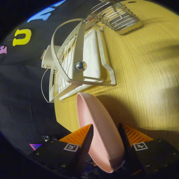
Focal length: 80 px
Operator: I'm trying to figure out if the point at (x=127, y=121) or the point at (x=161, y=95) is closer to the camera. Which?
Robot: the point at (x=161, y=95)
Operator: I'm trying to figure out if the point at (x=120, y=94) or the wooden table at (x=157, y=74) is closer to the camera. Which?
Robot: the wooden table at (x=157, y=74)
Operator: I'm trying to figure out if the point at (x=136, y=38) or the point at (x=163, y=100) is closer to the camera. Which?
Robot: the point at (x=163, y=100)
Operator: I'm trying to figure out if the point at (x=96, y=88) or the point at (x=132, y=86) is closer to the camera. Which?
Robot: the point at (x=132, y=86)
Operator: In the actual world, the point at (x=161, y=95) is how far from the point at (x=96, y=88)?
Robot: 0.137 m
